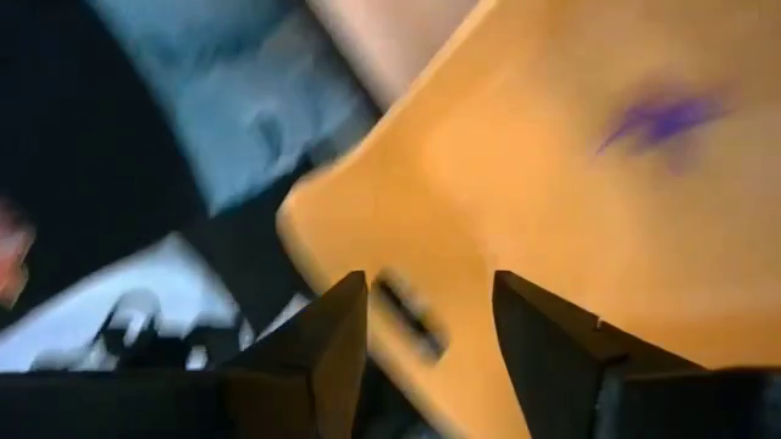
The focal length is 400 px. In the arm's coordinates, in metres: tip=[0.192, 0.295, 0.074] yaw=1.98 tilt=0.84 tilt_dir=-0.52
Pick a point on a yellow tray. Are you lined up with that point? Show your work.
Yellow tray: pixel (476, 189)
Going straight down, the gripper lands at: (561, 159)
Gap right in the picture ≈ -0.030 m
Gap up in the picture ≈ -0.031 m
Picture right, in the arm's axes = (cos(yaw), sin(yaw)) = (cos(1.98), sin(1.98)) = (-0.398, 0.917)
Picture up, in the arm's axes = (-sin(yaw), cos(yaw)) = (-0.917, -0.398)
Move = gap right × picture right + gap up × picture up = -0.030 × (-0.398, 0.917) + (-0.031) × (-0.917, -0.398) = (0.040, -0.015) m
Target = tip + move = (0.192, 0.295) + (0.040, -0.015) = (0.232, 0.280) m
Distance to move = √(0.040² + (-0.015)²) = 0.043 m
Lined up (within 0.02 m)? 0.043 ≥ 0.02, so no
